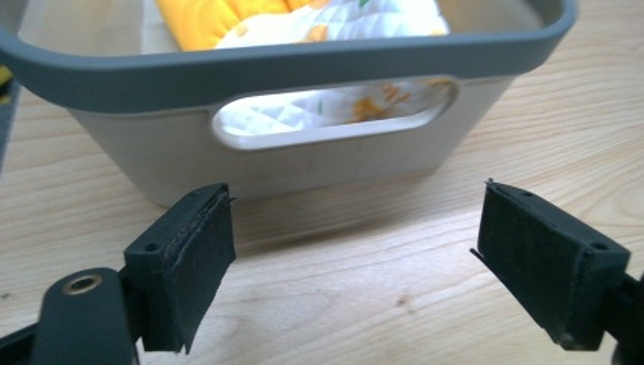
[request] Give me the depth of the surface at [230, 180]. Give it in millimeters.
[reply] 139 mm.
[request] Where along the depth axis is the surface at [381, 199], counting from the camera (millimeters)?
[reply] 173 mm.
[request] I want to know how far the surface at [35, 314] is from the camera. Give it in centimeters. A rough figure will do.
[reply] 13 cm.
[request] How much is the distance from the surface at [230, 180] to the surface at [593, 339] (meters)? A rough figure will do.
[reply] 0.12 m.
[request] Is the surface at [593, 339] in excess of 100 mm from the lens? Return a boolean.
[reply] False
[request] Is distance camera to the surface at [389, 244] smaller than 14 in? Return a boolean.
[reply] True
